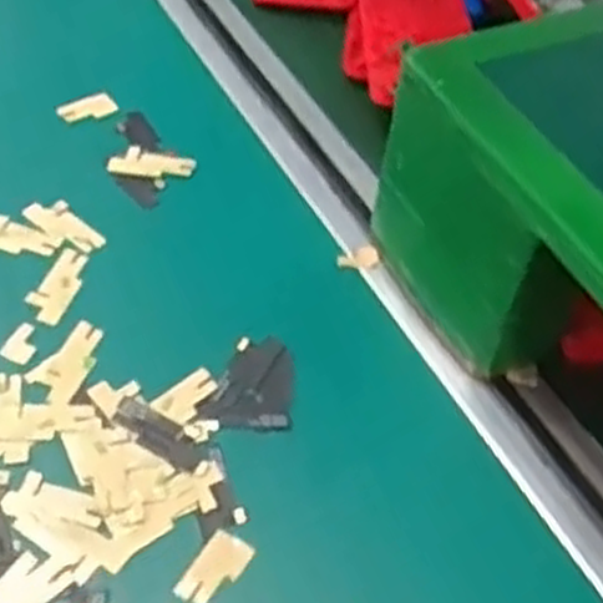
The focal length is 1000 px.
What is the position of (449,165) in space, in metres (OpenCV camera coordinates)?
(0.058, -0.053, 0.387)

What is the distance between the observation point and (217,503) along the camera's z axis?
0.37 metres

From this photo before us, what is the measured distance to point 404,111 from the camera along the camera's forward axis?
39.9cm

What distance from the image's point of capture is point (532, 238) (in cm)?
35.2

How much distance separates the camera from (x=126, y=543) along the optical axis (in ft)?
1.17

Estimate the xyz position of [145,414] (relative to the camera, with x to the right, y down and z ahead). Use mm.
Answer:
(-60, 43, 387)

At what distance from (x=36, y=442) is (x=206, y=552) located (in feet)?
0.25

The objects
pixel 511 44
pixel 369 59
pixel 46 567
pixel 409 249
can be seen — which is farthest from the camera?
pixel 369 59

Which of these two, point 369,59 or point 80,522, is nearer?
point 80,522

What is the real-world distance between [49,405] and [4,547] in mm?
58

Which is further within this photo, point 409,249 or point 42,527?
point 409,249

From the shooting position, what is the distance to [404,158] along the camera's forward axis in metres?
0.41

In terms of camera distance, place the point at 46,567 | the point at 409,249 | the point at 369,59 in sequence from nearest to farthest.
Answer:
the point at 46,567
the point at 409,249
the point at 369,59

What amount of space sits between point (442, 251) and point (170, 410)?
0.414 feet

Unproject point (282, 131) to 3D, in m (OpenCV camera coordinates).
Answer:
(-0.010, -0.086, 0.500)

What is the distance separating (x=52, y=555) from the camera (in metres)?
0.35

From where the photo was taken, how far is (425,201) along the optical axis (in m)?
0.41

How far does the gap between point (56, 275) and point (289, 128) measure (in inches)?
5.91

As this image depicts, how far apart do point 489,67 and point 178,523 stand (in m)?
0.20

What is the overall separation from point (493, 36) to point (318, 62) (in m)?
0.21

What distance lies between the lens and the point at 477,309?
0.39 metres

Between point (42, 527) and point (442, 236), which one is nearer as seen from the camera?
point (42, 527)

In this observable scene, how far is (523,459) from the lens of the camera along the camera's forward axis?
403 millimetres
